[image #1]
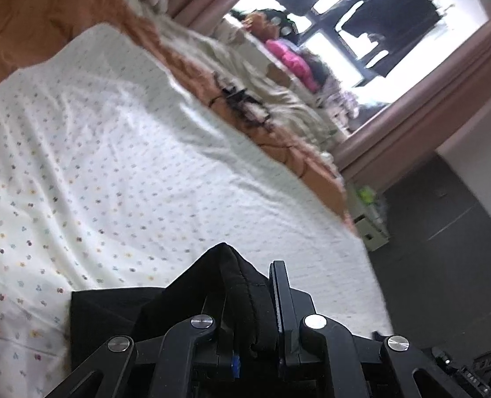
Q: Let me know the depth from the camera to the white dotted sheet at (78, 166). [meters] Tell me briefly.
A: I'd estimate 0.375 m.
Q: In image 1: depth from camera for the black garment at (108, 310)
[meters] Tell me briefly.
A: Roughly 0.254 m.
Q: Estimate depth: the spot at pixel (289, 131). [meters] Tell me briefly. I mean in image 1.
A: 1.048 m, roughly.
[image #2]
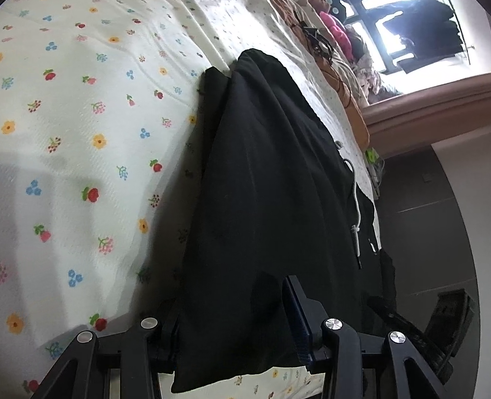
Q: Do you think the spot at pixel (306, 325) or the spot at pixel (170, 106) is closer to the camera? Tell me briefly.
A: That would be the spot at pixel (306, 325).
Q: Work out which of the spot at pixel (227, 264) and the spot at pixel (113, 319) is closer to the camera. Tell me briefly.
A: It's the spot at pixel (113, 319).
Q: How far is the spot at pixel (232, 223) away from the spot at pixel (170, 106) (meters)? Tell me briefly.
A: Approximately 0.092 m.
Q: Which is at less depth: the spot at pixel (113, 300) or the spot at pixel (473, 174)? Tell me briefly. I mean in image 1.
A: It looks like the spot at pixel (113, 300) is nearer.
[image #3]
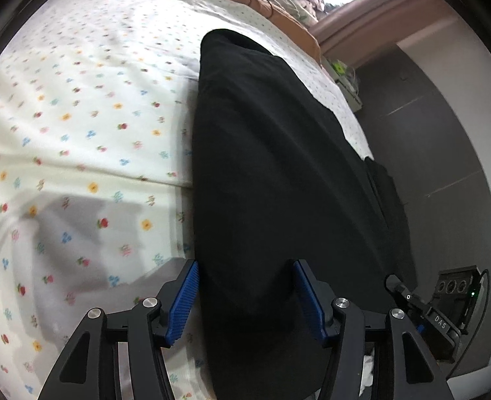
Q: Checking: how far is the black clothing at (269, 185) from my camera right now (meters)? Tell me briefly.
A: I'd say 0.142 m.
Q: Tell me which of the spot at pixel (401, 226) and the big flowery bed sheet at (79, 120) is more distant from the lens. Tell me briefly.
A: My answer is the spot at pixel (401, 226).
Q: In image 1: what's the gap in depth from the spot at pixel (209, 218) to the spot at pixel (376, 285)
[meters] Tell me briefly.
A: Something like 0.427 m.
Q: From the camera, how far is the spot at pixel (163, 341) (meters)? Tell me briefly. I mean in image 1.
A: The depth is 0.070 m.
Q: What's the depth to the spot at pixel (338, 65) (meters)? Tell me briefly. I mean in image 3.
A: About 1.194 m.
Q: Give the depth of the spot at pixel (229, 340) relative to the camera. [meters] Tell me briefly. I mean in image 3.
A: It's 0.102 m away.
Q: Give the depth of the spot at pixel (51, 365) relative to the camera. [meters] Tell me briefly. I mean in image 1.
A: The spot at pixel (51, 365) sits about 0.183 m away.
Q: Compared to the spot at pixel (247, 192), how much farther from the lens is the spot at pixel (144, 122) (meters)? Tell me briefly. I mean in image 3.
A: That's about 0.023 m.
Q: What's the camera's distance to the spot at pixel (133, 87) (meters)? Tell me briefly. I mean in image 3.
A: Depth: 0.159 m.
